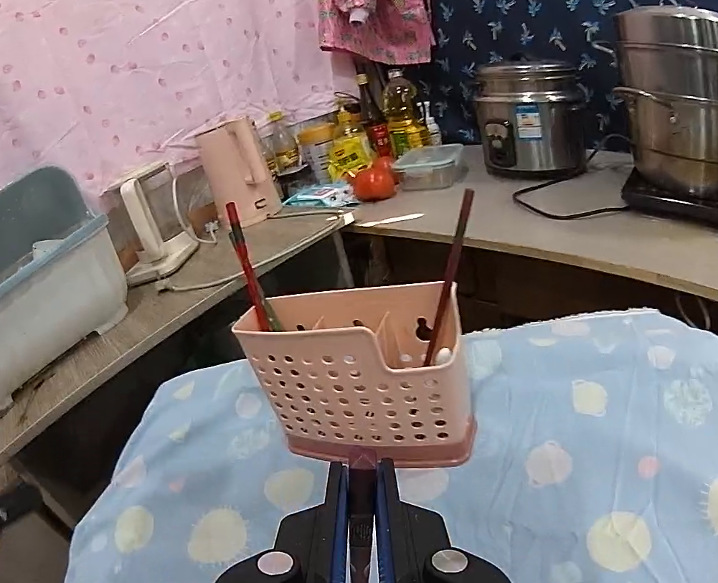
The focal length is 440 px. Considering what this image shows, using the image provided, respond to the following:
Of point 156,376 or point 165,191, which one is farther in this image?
point 156,376

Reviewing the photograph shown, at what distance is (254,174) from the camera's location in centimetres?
91.0

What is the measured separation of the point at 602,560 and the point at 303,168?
1.07 metres

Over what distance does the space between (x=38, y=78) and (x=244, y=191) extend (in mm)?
555

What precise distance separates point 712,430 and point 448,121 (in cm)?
126.5

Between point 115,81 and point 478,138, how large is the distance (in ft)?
3.43

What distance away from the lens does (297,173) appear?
110.5 centimetres

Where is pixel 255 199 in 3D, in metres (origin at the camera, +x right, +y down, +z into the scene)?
(-0.229, -0.210, 0.968)

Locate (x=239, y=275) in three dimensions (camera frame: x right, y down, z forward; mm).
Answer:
(-194, -30, 710)

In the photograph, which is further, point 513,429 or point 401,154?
point 401,154

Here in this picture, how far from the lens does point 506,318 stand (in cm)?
87.8

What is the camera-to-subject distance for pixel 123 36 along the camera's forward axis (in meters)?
0.80

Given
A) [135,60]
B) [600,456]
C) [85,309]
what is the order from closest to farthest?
1. [600,456]
2. [85,309]
3. [135,60]

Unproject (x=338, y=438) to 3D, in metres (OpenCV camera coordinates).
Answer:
(-0.019, 0.133, 0.388)

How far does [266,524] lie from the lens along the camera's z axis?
0.35m

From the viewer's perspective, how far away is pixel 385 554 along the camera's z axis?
7.7cm

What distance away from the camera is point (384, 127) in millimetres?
1170

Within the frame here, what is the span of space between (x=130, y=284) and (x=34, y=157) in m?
0.36

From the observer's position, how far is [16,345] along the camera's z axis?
554mm

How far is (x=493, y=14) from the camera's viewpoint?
1.00 meters

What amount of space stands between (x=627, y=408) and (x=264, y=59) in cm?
118.0

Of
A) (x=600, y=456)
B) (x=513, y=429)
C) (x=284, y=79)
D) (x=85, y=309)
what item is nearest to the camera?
(x=600, y=456)

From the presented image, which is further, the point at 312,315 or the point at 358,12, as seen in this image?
the point at 358,12
